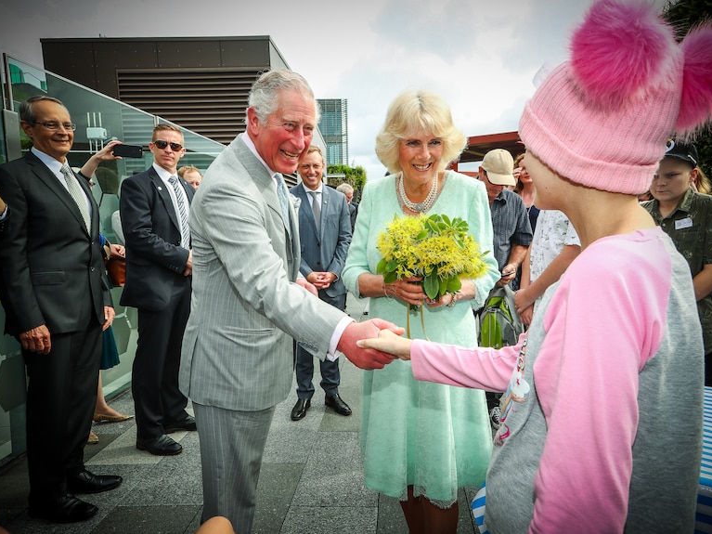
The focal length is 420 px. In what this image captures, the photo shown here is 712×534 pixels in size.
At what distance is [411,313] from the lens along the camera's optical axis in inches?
88.6

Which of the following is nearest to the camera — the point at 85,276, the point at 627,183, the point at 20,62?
the point at 627,183

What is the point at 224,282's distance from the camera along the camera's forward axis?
1.83 m

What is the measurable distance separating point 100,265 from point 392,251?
2.53 meters

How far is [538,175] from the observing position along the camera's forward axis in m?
1.14

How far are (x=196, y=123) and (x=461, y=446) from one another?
18.1 metres

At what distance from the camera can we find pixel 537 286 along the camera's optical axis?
125 inches

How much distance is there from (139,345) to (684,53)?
13.8 feet

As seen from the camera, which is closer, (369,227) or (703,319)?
(369,227)

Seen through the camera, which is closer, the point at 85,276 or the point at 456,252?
the point at 456,252

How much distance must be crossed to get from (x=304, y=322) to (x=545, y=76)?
1.18 meters

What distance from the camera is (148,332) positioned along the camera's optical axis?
3.90m

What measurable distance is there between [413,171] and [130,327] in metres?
4.84

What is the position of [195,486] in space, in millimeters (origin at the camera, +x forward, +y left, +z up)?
(3271, 1231, -1683)

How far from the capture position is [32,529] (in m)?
2.83

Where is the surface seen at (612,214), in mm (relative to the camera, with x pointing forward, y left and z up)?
(1043, -643, 133)

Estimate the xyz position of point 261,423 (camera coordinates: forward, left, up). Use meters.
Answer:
(1.92, 0.43, -0.71)

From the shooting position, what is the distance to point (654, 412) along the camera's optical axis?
36.7 inches

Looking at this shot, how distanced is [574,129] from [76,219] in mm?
3201

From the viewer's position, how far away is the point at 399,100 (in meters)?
2.30

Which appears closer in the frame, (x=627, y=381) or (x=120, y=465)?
(x=627, y=381)

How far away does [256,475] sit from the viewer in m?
1.98

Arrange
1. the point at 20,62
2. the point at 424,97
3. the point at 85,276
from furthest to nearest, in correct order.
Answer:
the point at 20,62, the point at 85,276, the point at 424,97
